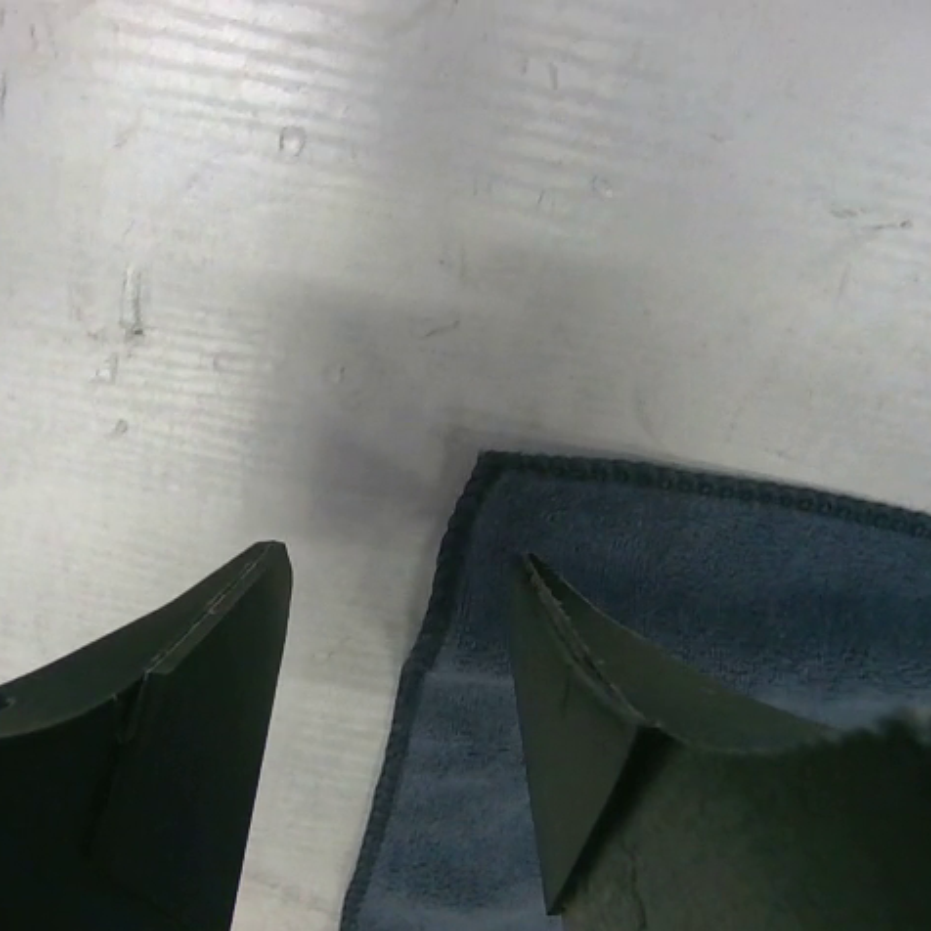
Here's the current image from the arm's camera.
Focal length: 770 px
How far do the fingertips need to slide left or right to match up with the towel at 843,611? right by 10.3 cm
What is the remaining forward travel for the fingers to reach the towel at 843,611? 0.9 cm
